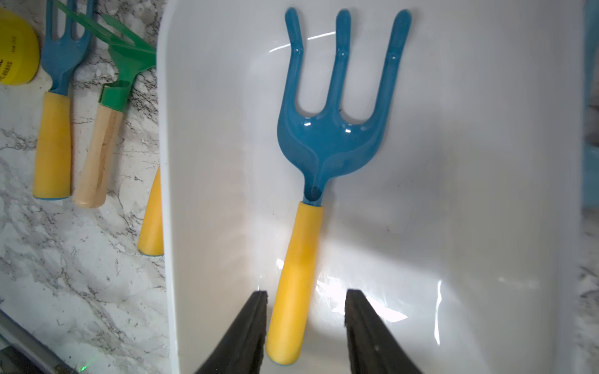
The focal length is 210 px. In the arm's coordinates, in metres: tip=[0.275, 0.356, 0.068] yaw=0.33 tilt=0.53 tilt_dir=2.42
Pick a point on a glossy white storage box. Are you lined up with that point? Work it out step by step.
Glossy white storage box: pixel (450, 232)
Going straight down, the gripper lands at: (316, 275)
Gap right in the picture ~ 0.077 m
Gap up in the picture ~ 0.025 m
Picture right, in the arm's axes = (cos(yaw), sin(yaw)) = (cos(0.33), sin(0.33)) = (0.946, 0.324)
Picture up, in the arm's axes = (-sin(yaw), cos(yaw)) = (-0.324, 0.946)
Move = gap right * picture right + gap up * picture up = 0.077 * (0.946, 0.324) + 0.025 * (-0.324, 0.946) = (0.065, 0.049) m
New position = tip + move = (0.275, 0.356) + (0.065, 0.049) = (0.340, 0.405) m
Length of the move = sqrt(0.065**2 + 0.049**2) = 0.081 m
Lined up (within 0.02 m)? 0.081 >= 0.02, so no
